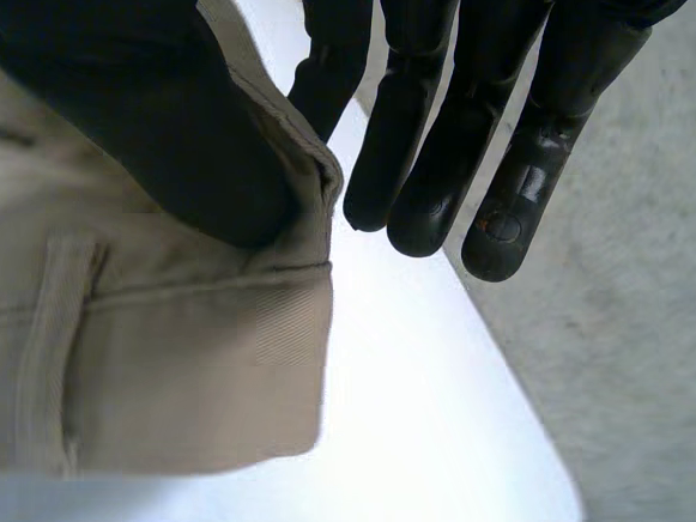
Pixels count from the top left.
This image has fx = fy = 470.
pixel (647, 83) range from camera: 56 centimetres
range to pixel (634, 147): 57 centimetres
pixel (580, 381) distance from viewpoint: 65 centimetres
pixel (552, 495) depth (from camera): 60 centimetres
distance from pixel (634, 147) to pixel (241, 492): 58 centimetres
line length pixel (536, 369) to pixel (552, 495): 17 centimetres
